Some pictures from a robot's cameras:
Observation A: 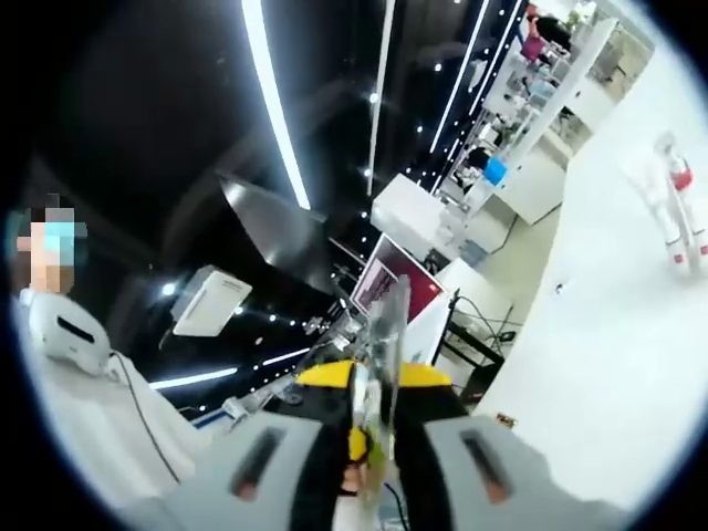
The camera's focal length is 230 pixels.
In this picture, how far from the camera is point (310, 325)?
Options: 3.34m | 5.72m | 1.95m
5.72m
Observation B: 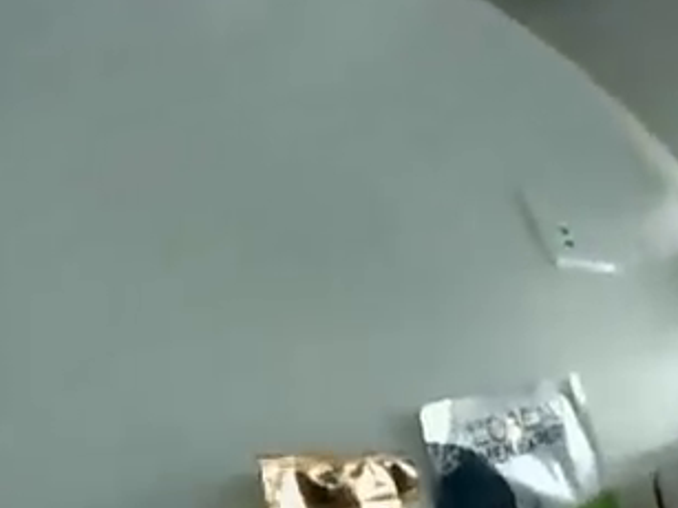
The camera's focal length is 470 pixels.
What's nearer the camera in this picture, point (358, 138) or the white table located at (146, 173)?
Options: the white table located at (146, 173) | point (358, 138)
the white table located at (146, 173)
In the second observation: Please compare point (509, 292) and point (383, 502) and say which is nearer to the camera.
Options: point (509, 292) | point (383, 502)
point (383, 502)
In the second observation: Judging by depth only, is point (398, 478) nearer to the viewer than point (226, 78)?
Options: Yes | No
Yes
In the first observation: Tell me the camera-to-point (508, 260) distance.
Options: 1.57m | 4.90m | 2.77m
2.77m
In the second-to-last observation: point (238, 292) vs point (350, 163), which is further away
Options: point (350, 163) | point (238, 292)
point (350, 163)
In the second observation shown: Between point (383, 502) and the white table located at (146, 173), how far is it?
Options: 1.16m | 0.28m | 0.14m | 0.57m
0.14m
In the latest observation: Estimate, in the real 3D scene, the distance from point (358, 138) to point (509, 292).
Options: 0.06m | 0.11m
0.11m
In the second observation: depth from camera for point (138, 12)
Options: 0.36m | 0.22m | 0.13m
0.22m
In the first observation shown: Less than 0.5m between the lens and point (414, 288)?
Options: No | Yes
No
